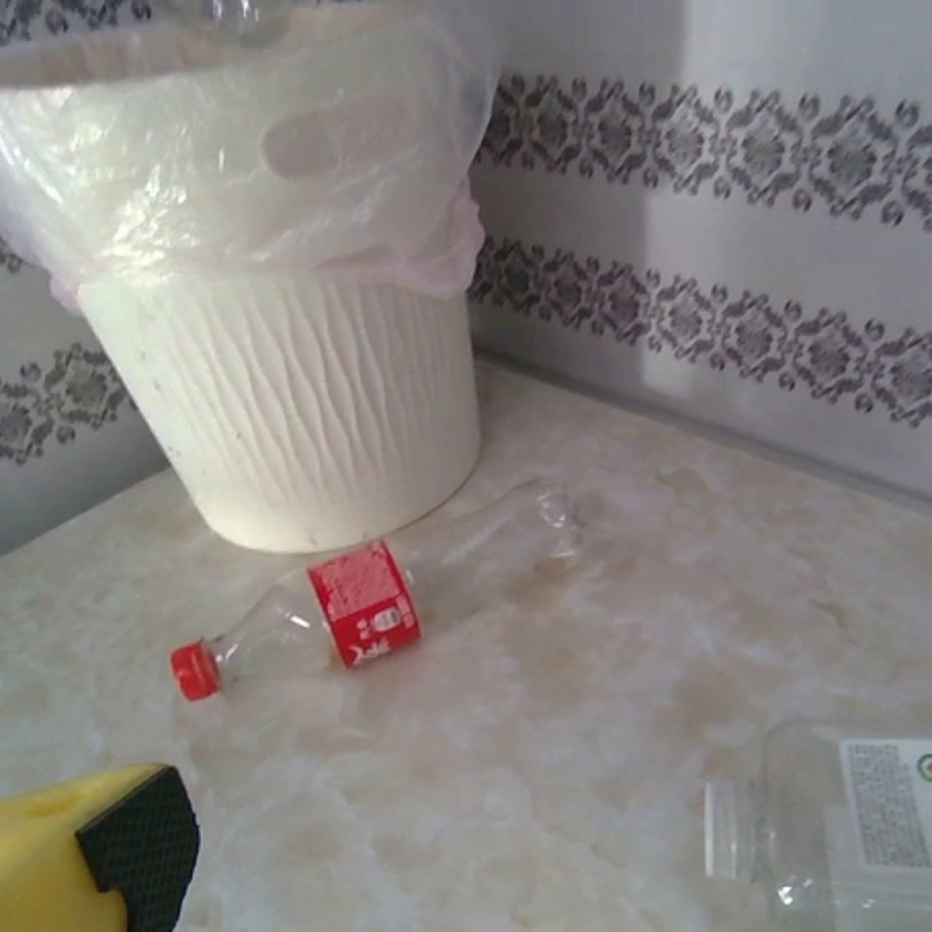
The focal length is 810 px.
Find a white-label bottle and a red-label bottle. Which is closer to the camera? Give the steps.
White-label bottle: pixel (890, 822), depth ≈ 31.1 cm
Red-label bottle: pixel (334, 613), depth ≈ 41.9 cm
Depths: 31.1 < 41.9
Closer to the camera: white-label bottle
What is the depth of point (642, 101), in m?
0.554
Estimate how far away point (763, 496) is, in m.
0.559
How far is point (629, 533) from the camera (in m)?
0.539
